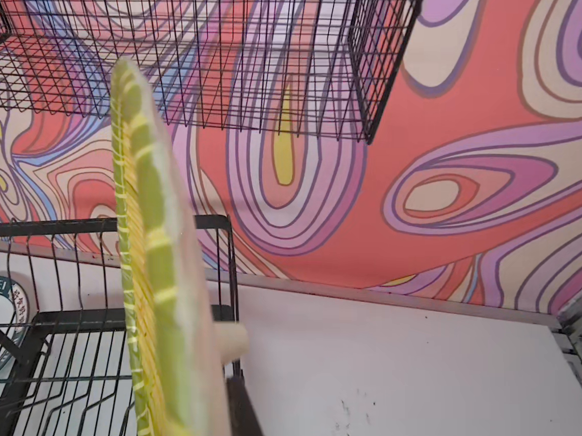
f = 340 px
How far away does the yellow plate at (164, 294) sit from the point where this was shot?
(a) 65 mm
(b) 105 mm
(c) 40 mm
a
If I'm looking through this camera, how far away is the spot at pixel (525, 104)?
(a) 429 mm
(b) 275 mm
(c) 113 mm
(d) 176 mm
a
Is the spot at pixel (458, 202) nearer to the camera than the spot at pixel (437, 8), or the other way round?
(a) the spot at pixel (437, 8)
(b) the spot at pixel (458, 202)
a
